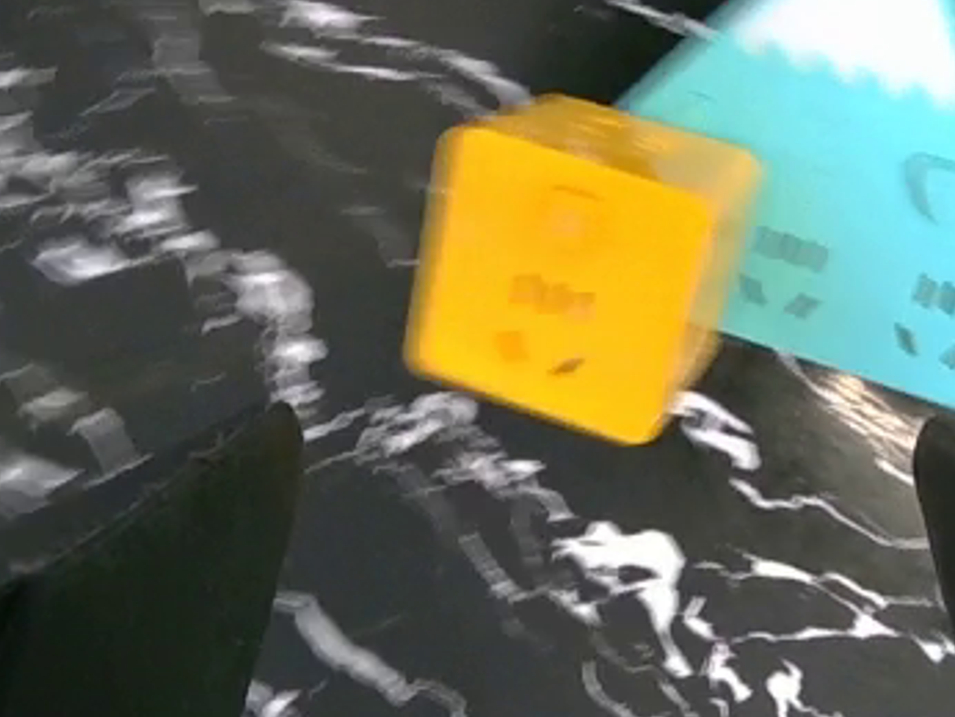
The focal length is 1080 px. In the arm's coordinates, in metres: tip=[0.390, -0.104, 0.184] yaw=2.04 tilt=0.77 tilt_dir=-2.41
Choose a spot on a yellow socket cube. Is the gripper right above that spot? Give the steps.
Yellow socket cube: at (583, 230)
Going straight down, the gripper lands at: (745, 306)
Gap right in the picture ≈ -0.026 m
Gap up in the picture ≈ 0.023 m
Picture right, in the arm's axes = (cos(yaw), sin(yaw)) = (cos(2.04), sin(2.04)) = (-0.452, 0.892)
Picture up, in the arm's axes = (-sin(yaw), cos(yaw)) = (-0.892, -0.452)
Move = gap right * picture right + gap up * picture up = -0.026 * (-0.452, 0.892) + 0.023 * (-0.892, -0.452) = (-0.009, -0.034) m
Goal = tip + move = (0.390, -0.104) + (-0.009, -0.034) = (0.381, -0.138) m
Distance to move = sqrt((-0.009)^2 + (-0.034)^2) = 0.035 m
Lined up (within 0.02 m)? 0.035 >= 0.02, so no
